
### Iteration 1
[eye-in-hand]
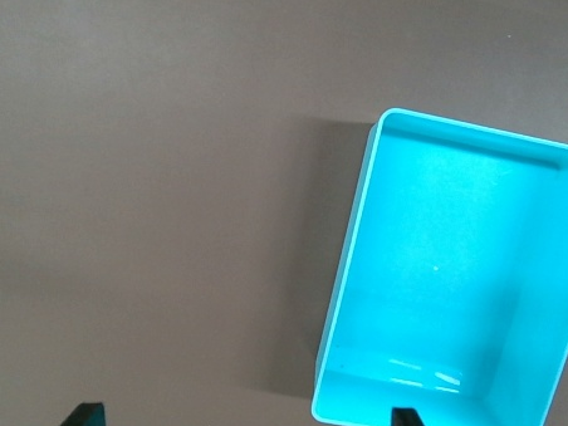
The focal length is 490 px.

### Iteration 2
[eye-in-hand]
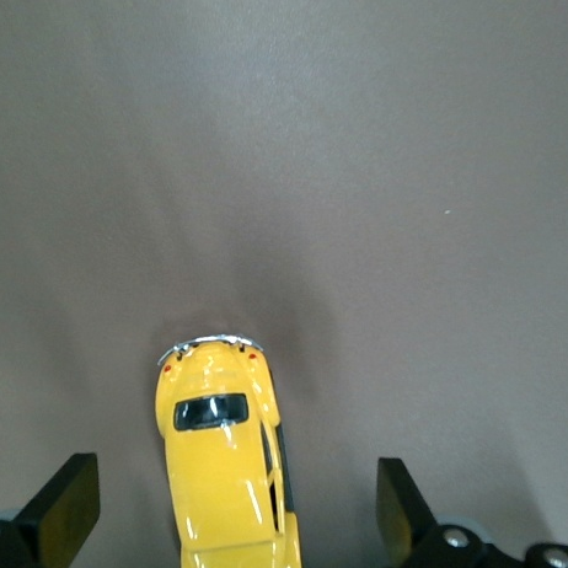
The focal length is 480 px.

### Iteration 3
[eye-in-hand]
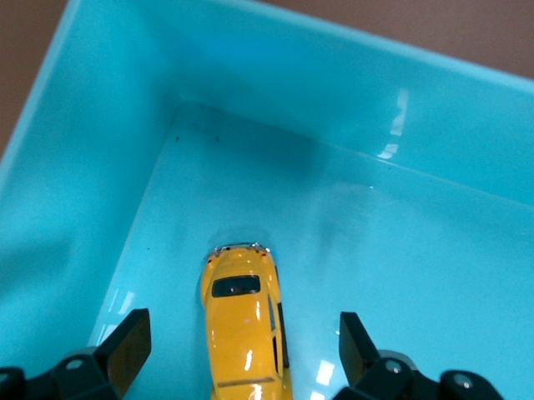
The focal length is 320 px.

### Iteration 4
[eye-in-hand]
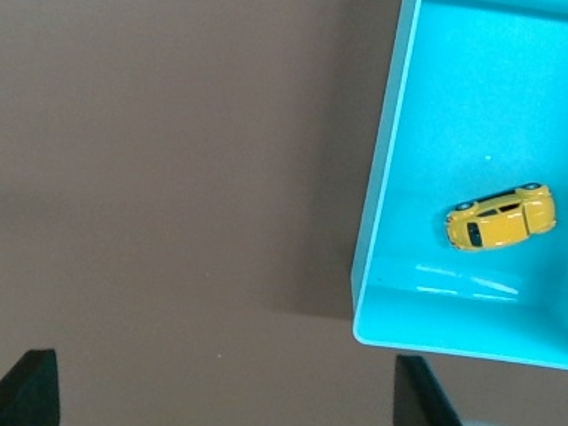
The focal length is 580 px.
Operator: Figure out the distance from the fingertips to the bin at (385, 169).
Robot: 32.1 cm
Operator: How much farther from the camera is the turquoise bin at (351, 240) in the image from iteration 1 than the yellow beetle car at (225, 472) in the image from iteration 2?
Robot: 30.4 cm
